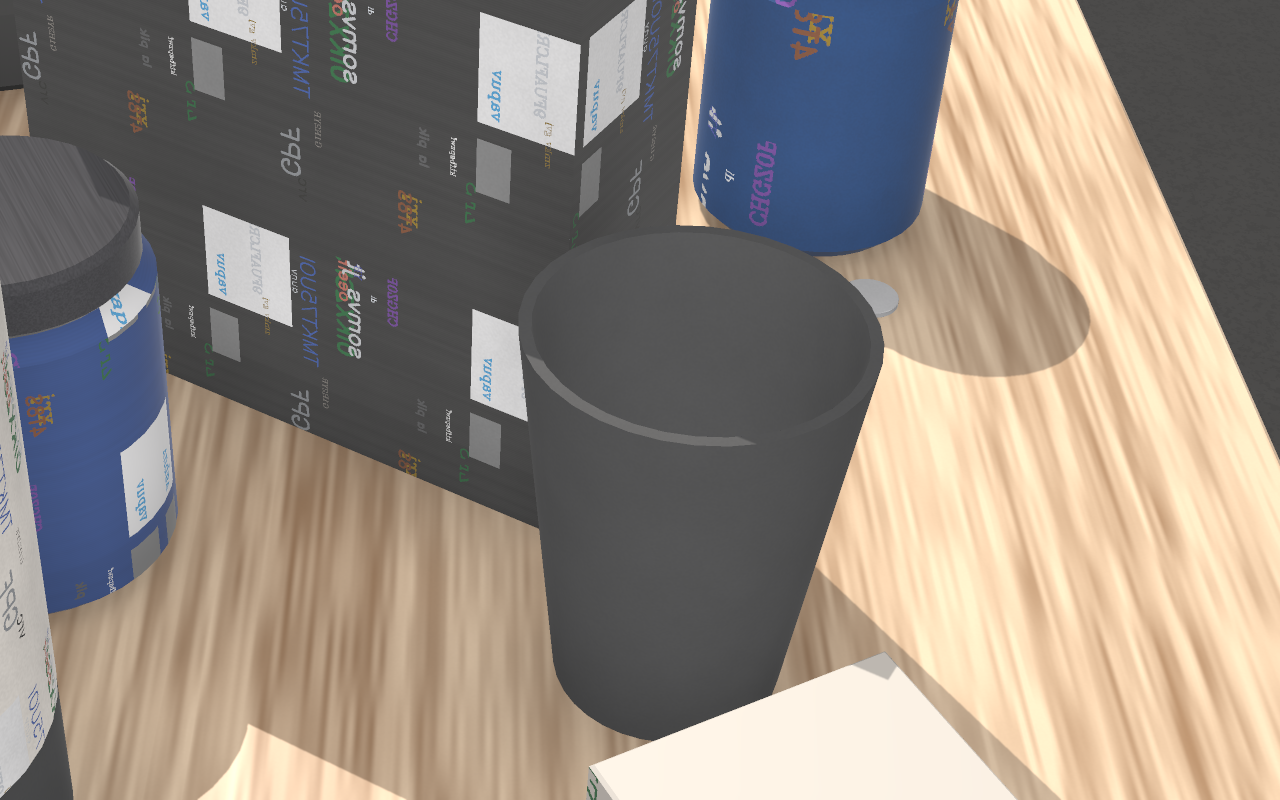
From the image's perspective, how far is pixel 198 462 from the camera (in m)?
0.596

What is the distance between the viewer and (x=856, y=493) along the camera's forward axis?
605 millimetres

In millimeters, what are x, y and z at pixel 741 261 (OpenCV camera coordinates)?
(24, -33, 516)

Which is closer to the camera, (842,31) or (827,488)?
(827,488)

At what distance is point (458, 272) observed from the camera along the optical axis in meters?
0.546

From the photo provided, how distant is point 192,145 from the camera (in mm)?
568

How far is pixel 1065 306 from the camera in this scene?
0.684 meters

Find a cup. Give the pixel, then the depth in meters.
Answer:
(680, 515), 0.467 meters

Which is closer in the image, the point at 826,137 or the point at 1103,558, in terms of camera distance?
the point at 1103,558

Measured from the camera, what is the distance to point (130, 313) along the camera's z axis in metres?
0.508

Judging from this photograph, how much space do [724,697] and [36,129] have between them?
25.0 centimetres

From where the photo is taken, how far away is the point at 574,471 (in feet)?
1.553

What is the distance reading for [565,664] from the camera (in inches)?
20.80

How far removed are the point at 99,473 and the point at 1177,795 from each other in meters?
0.274

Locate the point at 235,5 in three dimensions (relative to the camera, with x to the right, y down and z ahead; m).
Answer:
(-0.100, -0.098, 0.533)

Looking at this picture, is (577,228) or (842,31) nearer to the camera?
(577,228)

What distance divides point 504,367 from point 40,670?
0.153 m

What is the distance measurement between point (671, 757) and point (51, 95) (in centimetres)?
27.5
